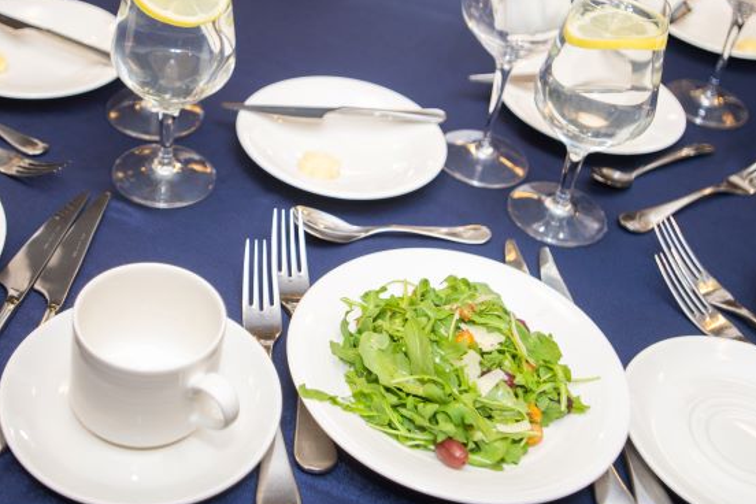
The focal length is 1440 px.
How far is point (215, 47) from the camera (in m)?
0.975
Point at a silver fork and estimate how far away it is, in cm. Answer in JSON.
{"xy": [266, 332], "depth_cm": 90.7}
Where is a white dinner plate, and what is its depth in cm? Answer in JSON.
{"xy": [422, 467], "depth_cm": 81.9}
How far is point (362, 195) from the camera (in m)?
1.029
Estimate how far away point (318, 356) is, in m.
0.879
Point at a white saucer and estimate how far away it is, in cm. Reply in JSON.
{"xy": [122, 466], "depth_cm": 79.9}
